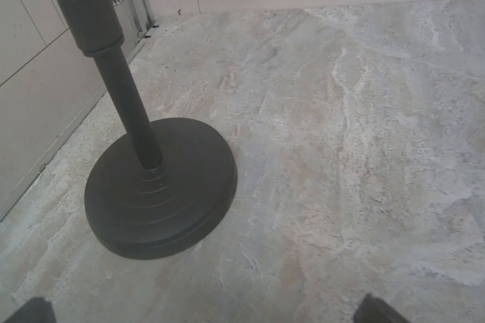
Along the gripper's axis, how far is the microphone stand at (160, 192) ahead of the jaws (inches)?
~4.4 inches
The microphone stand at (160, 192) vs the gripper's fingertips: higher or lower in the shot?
higher
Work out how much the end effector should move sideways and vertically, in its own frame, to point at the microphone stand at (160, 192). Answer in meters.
left: 0.032 meters; down: 0.049 meters
